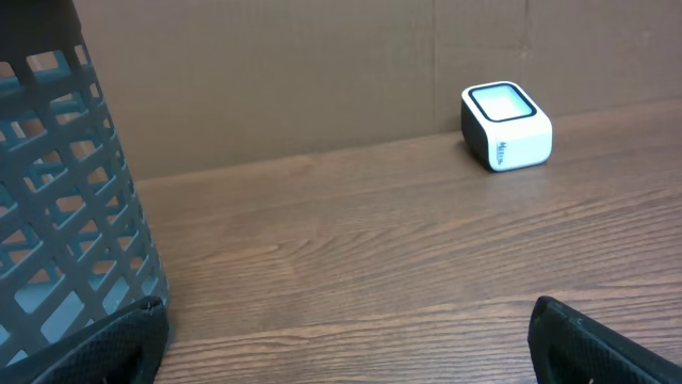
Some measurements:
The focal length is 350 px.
- Between the surface at [609, 228] and the surface at [133, 28], what's the distance in meters?
- 0.696 metres
- Estimate the distance from the camera to the surface at [144, 108]. In meters, please.
- 0.607 metres
- dist the surface at [144, 108] to the surface at [279, 353] in meters?
- 0.522 metres
- how far between the surface at [83, 284] and the surface at [418, 285]
In meters, please.
- 0.263 metres
- Distance of the surface at [476, 160] from the lens in meters?
- 0.513 metres
